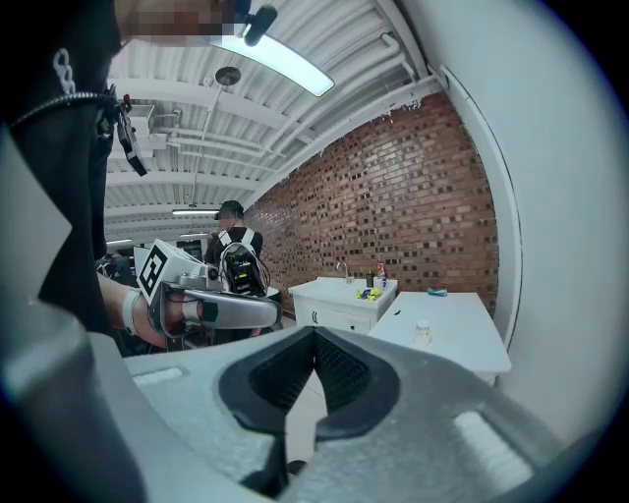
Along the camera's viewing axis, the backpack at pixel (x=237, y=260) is 92.0cm out.
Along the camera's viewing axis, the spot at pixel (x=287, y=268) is 232.3cm out.
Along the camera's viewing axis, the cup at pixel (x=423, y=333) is 46.5cm out.
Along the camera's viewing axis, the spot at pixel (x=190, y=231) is 374.2cm out.
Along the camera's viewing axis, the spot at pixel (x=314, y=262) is 192.4cm out.
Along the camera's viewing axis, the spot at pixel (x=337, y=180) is 159.1cm out.
